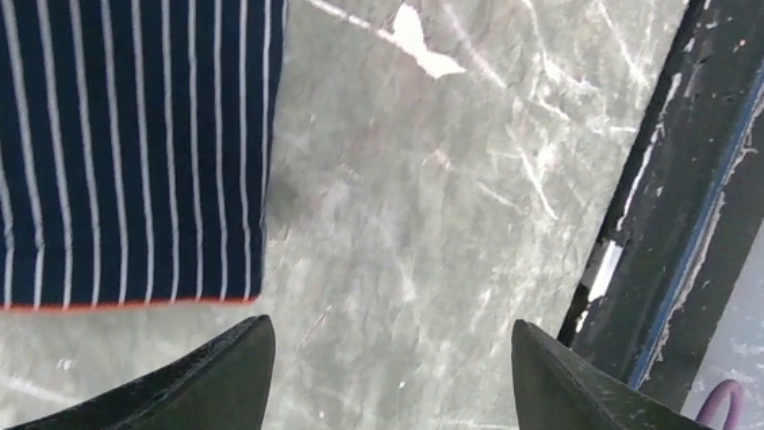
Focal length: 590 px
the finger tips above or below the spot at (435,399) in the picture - Above.
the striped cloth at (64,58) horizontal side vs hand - Left.
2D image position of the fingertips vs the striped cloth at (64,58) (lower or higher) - Lower.
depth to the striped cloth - 14.8 cm.
